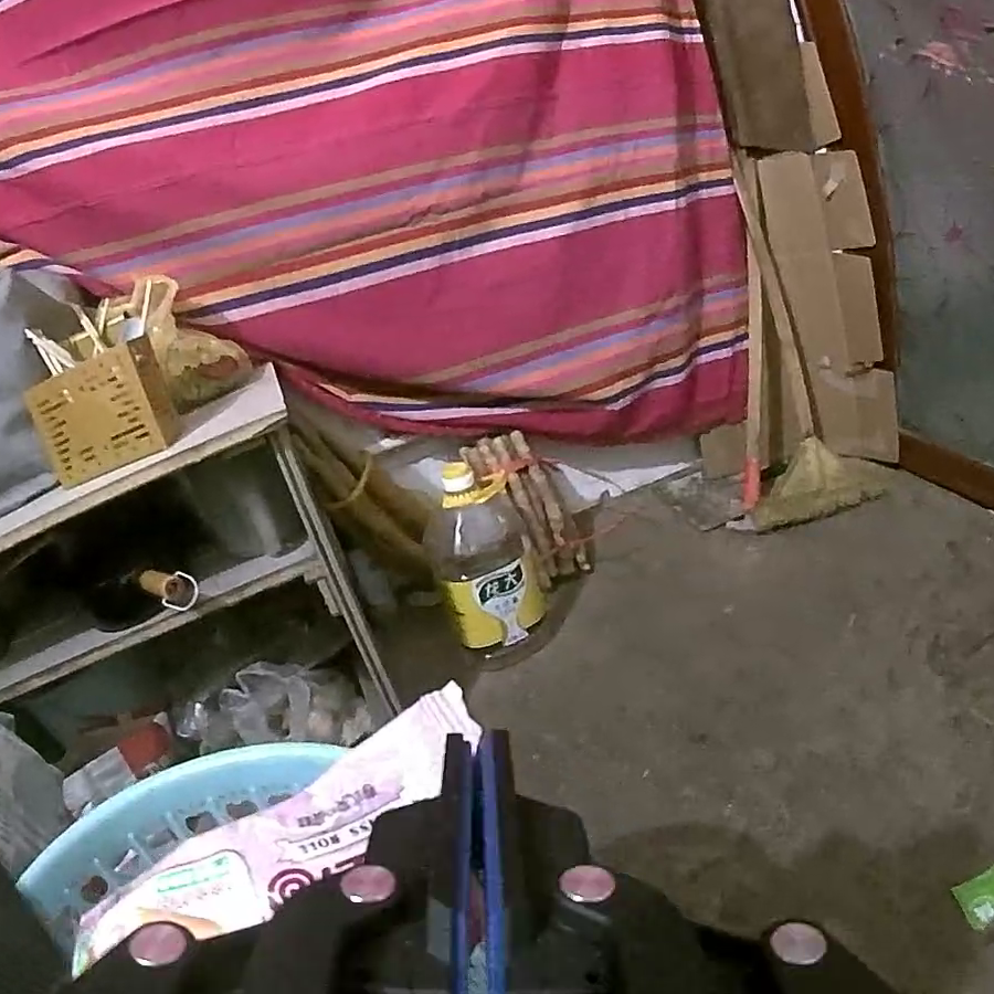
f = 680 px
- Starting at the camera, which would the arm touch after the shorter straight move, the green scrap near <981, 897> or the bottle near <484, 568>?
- the green scrap
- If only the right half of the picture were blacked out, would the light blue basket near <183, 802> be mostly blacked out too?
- no
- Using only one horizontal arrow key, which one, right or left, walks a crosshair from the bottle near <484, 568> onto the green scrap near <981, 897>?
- right
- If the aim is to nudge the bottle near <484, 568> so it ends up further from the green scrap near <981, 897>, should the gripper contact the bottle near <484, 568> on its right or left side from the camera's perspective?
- right
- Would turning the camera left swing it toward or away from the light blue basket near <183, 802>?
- toward
